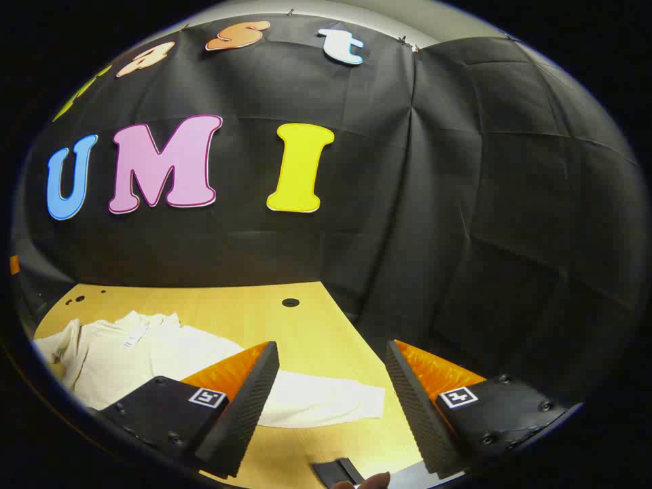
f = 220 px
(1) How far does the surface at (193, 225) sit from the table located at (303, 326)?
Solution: about 0.455 m
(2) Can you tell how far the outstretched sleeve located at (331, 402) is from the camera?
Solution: about 0.271 m
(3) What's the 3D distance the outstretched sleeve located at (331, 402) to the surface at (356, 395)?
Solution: about 0.047 m
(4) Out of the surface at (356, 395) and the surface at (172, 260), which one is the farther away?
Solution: the surface at (172, 260)
